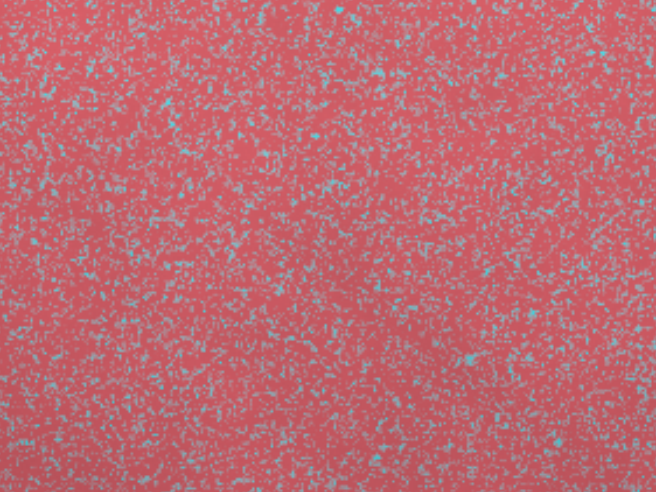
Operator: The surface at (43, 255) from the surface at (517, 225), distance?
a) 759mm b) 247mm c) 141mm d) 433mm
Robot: c)
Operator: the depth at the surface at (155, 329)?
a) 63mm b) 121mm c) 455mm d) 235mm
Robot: d)
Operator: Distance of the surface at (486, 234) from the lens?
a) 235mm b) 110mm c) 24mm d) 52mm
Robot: a)
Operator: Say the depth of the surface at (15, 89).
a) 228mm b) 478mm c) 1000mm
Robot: a)
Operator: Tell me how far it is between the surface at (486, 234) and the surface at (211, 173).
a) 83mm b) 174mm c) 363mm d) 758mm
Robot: a)
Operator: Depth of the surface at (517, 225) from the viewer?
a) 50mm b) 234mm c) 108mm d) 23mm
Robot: b)
